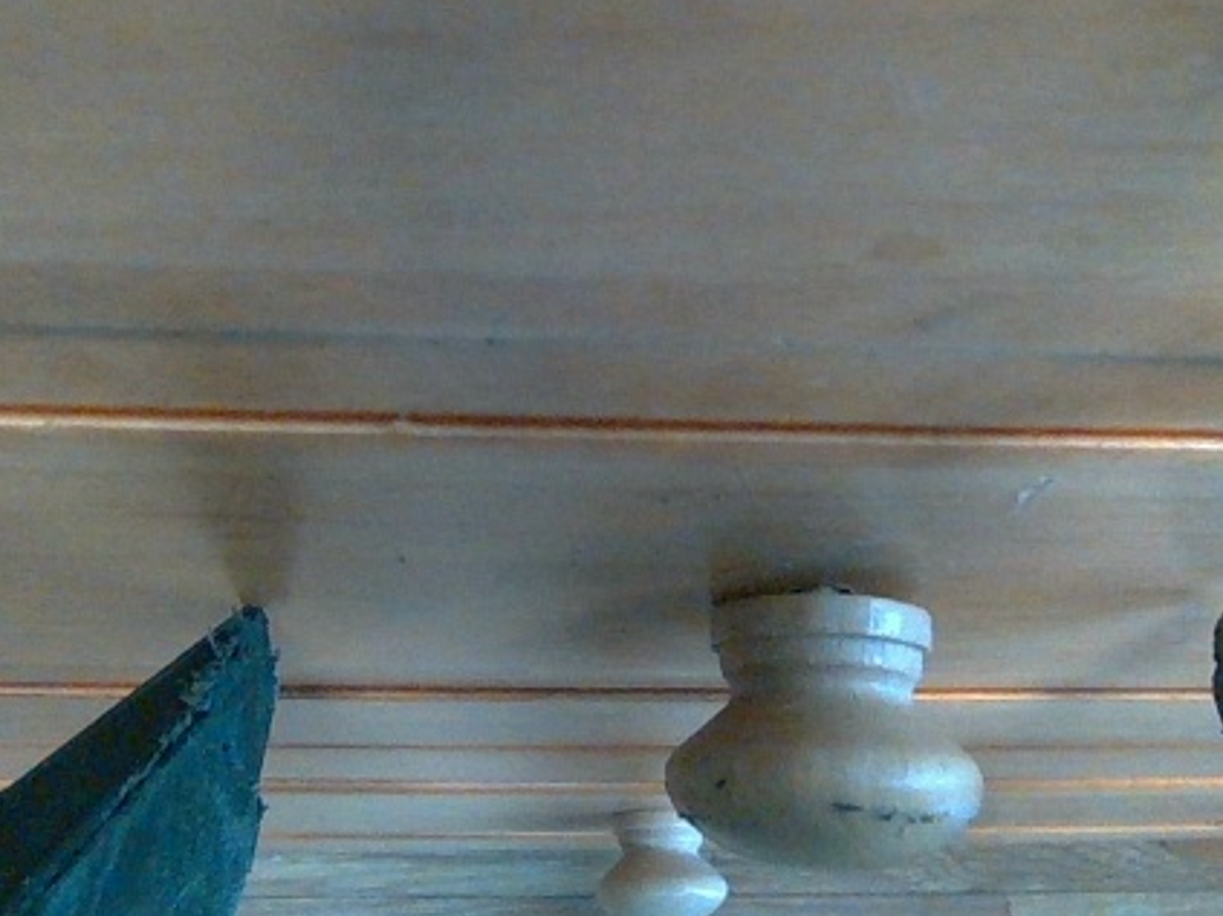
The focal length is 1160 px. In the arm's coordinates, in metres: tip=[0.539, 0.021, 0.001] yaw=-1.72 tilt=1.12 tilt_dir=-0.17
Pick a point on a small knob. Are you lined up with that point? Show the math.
Small knob: pixel (663, 885)
Going straight down, the gripper lands at: (719, 636)
Offset right in the picture ~ 0.004 m
Offset up in the picture ~ 0.004 m
Picture right, in the arm's axes = (cos(yaw), sin(yaw)) = (cos(-1.72), sin(-1.72)) = (-0.149, -0.989)
Picture up, in the arm's axes = (-sin(yaw), cos(yaw)) = (0.989, -0.149)
Move = offset right * picture right + offset up * picture up = 0.004 * (-0.149, -0.989) + 0.004 * (0.989, -0.149) = (0.003, -0.005) m
New position = tip + move = (0.539, 0.021) + (0.003, -0.005) = (0.542, 0.016) m
Length of the move = sqrt(0.003**2 + (-0.005)**2) = 0.006 m
Lined up (within 0.02 m)? 0.006 < 0.02, so yes
